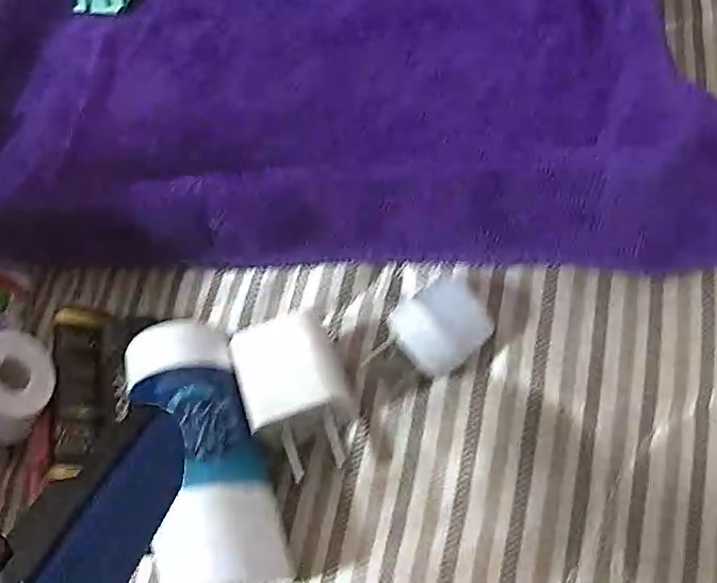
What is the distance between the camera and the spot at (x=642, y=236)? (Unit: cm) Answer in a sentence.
Measured from the camera, the spot at (x=642, y=236) is 16.9 centimetres away.
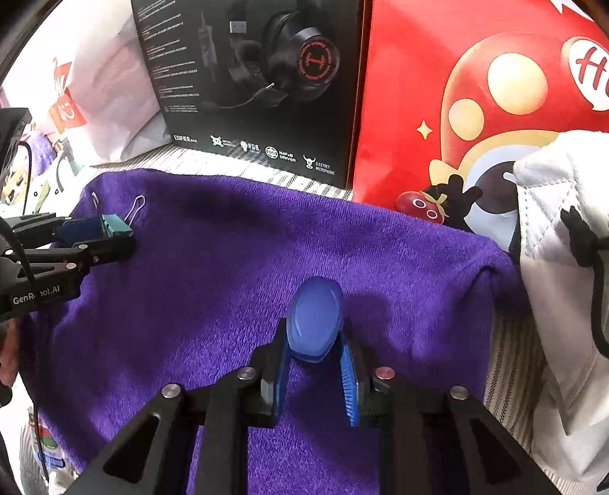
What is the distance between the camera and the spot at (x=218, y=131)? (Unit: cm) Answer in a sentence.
Measured from the camera, the spot at (x=218, y=131) is 19.4 centimetres away.
